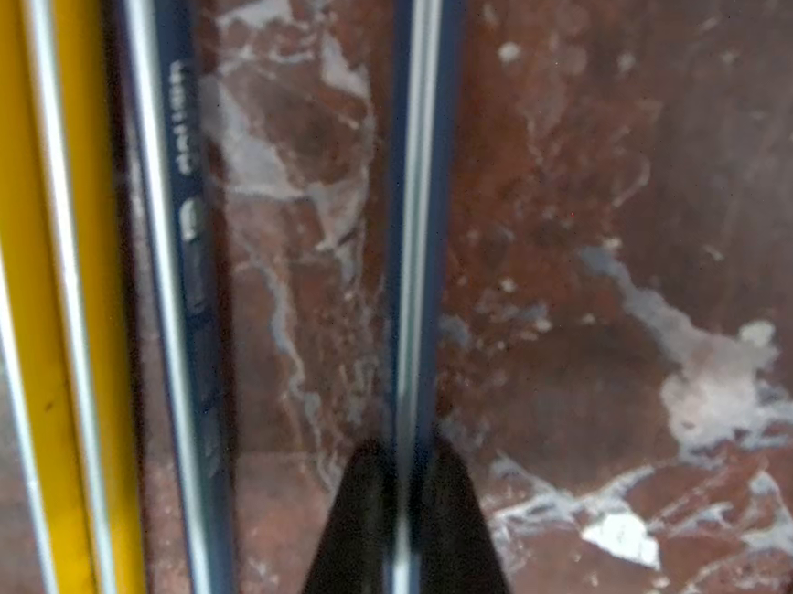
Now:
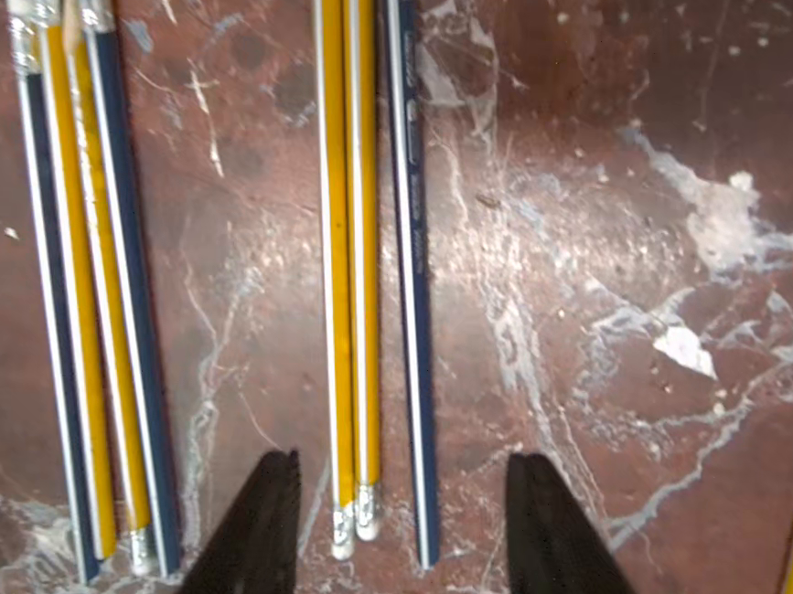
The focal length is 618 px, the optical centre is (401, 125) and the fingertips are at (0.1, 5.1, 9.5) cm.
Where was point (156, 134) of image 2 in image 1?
out of view
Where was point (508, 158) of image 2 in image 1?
[381, 289]
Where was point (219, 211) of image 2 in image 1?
out of view
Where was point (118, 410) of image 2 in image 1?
out of view
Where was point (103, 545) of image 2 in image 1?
out of view
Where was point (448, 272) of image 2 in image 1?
[268, 455]
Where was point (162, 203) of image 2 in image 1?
out of view
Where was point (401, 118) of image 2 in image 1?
[165, 228]
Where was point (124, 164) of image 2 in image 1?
out of view
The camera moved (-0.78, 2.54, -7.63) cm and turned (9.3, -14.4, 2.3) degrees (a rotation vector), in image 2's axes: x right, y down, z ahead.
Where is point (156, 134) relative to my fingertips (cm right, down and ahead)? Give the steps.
Same point in image 1: out of view, so can't triangulate
Depth ≈ 17.1 cm
Right of the camera = (x - centre x) × depth / focal length = (156 - 401) × 17.1 / 618 = -6.8 cm
Down from the camera = (y - centre y) × depth / focal length = (134 - 125) × 17.1 / 618 = 0.2 cm
From the fingertips = (right, down, depth) - fingertips = (-6.8, 0.2, 17.1) - (0.1, 5.1, 9.5) = (-6.9, -4.9, 7.6) cm
Would the fingertips close on that exact spot? no
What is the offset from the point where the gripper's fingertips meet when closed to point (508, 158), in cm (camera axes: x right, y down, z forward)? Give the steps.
Same point in image 1: (381, 289)
Lens distortion: small
Without the rotation = (381, 289) rotated by (-9.3, 14.4, -2.3) degrees = (552, 406)
Parallax in y = 406 - 158 = 248 px
Pixels from centre = 406 - 125 = 281 px
Depth = (focal length × move down - pixels from centre × move ahead) / parallax = (618 × 2.54 - 281 × (-7.63)) / 248 = (1569.72 - (-2144.03)) / 248 = 3713.75 / 248 = 15.0 cm
Right of the camera = (x - centre x) × depth / focal length = (508 - 401) × 15.0 / 618 = 2.6 cm
Down from the camera = (y - centre y) × depth / focal length = (158 - 125) × 15.0 / 618 = 0.8 cm
From the fingertips = (right, down, depth) - fingertips = (2.6, 0.8, 15.0) - (0.1, 5.1, 9.5) = (2.5, -4.3, 5.5) cm
Would the fingertips close on that exact spot? no
